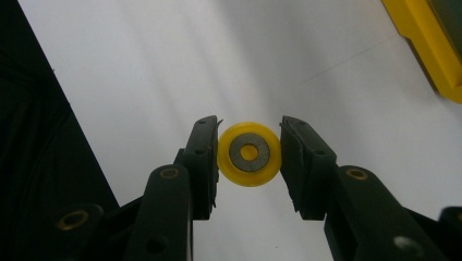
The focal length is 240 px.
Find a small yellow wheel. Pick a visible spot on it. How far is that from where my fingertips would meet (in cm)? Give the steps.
Where the fingertips would meet: pixel (249, 144), depth ≈ 11.2 cm
Small yellow wheel: pixel (232, 165), depth ≈ 8.8 cm
Ahead = object depth − fingertip depth = 8.8 − 11.2 = -2.4 cm
Right of the fingertips ≈ -0.8 cm
Down from the fingertips ≈ 0.7 cm
Distance = √(ahead² + right² + down²) = √((-2.4)² + (-0.8)² + 0.7²) = 2.6 cm
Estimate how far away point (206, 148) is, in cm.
7.7
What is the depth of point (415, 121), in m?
0.228
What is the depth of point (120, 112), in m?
0.230
